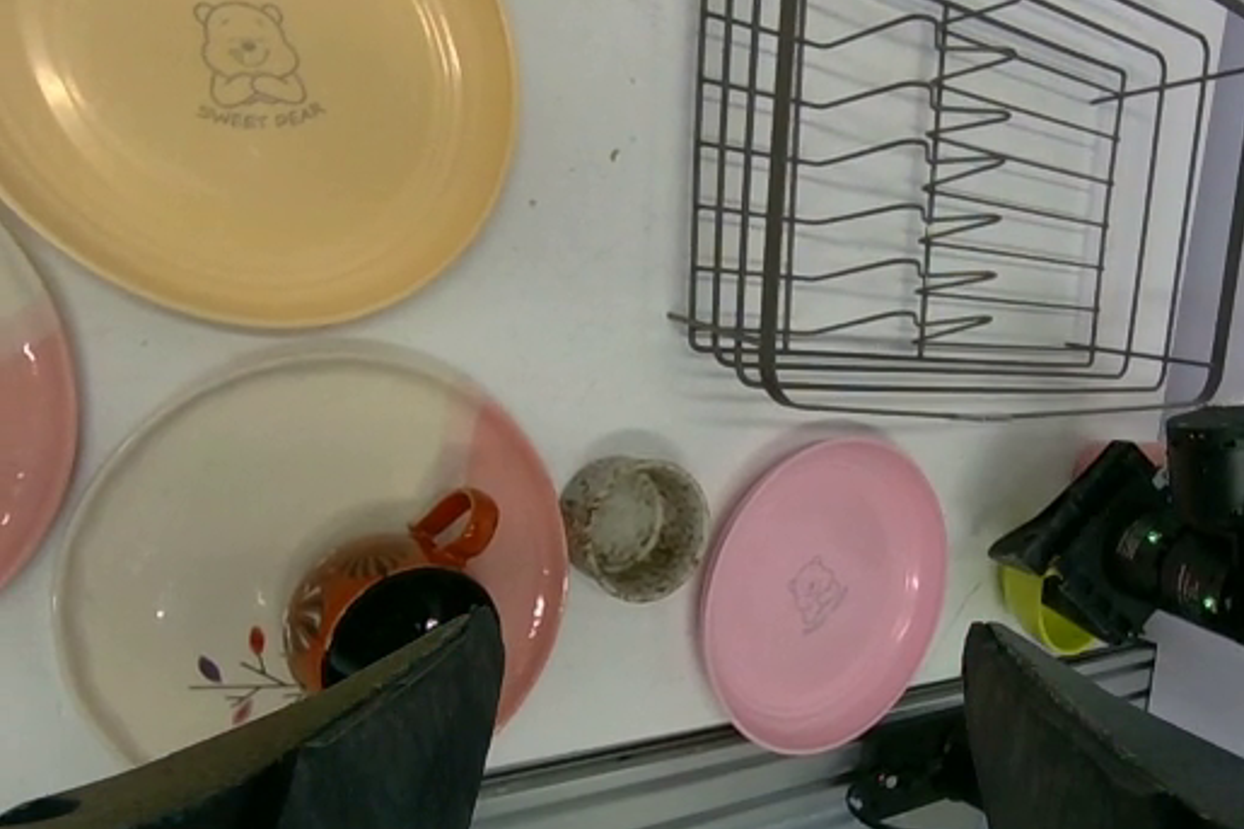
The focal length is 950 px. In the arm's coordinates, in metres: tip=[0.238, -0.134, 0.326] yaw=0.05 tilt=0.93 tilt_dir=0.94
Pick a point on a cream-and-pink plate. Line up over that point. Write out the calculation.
Cream-and-pink plate: at (312, 445)
Spot straight below the gripper: (262, 441)
Gap right in the image ≈ 0.019 m
Gap up in the image ≈ -0.003 m
Image right, in the arm's axes = (cos(yaw), sin(yaw)) = (cos(0.05), sin(0.05)) = (0.999, 0.050)
Image up, in the arm's axes = (-sin(yaw), cos(yaw)) = (-0.050, 0.999)
Move = gap right × image right + gap up × image up = 0.019 × (0.999, 0.050) + (-0.003) × (-0.050, 0.999) = (0.019, -0.002) m
Goal = tip + move = (0.238, -0.134) + (0.019, -0.002) = (0.257, -0.136) m
Distance to move = √(0.019² + (-0.002)²) = 0.019 m
Already lined up (within 0.02 m)? 0.019 < 0.02, so yes
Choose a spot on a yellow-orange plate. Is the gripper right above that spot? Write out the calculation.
Yellow-orange plate: at (257, 129)
Spot straight below the gripper: (262, 441)
Gap right in the image ≈ 0.007 m
Gap up in the image ≈ 0.122 m
Image right, in the arm's axes = (cos(yaw), sin(yaw)) = (cos(0.05), sin(0.05)) = (0.999, 0.050)
Image up, in the arm's axes = (-sin(yaw), cos(yaw)) = (-0.050, 0.999)
Move = gap right × image right + gap up × image up = 0.007 × (0.999, 0.050) + 0.122 × (-0.050, 0.999) = (0.001, 0.122) m
Goal = tip + move = (0.238, -0.134) + (0.001, 0.122) = (0.239, -0.012) m
Distance to move = √(0.001² + 0.122²) = 0.122 m
Lined up (within 0.02 m)? 0.122 ≥ 0.02, so no
